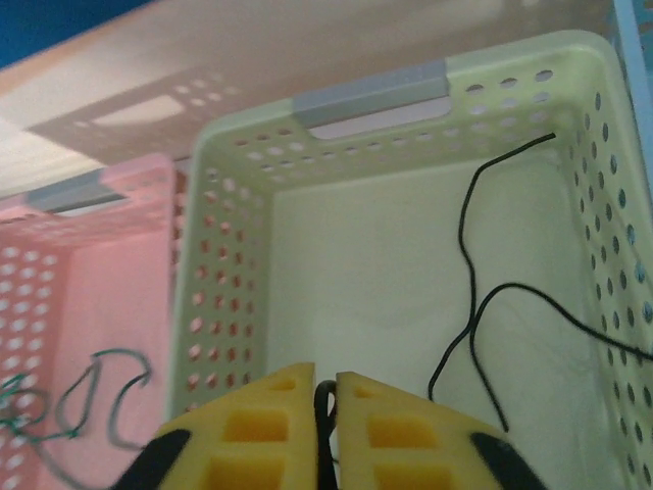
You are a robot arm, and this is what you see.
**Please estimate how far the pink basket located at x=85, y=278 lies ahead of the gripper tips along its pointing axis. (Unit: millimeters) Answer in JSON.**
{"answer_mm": 237}

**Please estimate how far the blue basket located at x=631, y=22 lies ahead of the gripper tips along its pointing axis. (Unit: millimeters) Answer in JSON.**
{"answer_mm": 111}

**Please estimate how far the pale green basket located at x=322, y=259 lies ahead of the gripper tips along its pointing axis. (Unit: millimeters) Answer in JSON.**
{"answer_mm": 169}

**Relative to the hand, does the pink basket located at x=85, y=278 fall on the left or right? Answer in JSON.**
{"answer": "left"}

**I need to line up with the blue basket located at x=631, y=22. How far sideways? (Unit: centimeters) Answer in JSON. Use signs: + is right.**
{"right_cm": 11.8}

